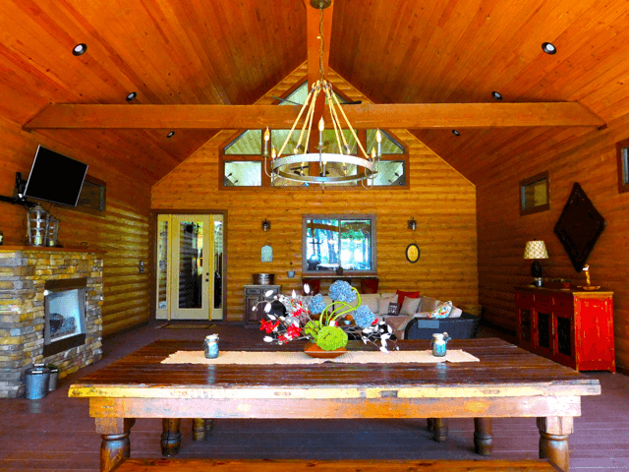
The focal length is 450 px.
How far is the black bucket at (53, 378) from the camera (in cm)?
428.9
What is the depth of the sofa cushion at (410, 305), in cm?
644.5
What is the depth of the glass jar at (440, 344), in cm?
246.1
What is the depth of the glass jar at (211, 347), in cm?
243.6
